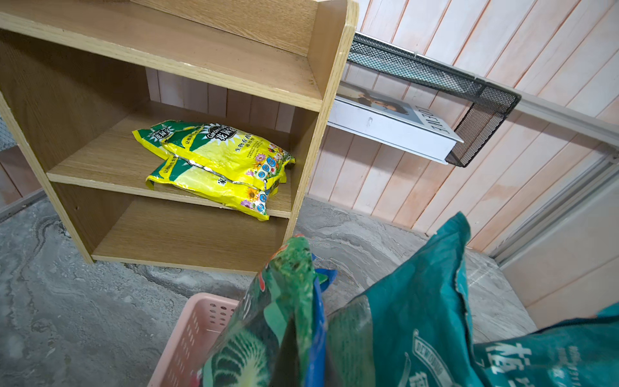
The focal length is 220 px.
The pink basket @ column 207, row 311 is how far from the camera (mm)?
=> 300mm
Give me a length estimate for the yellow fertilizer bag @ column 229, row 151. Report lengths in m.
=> 0.144m
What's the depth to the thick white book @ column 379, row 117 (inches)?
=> 13.8in
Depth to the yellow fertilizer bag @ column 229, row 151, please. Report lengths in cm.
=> 28.0cm
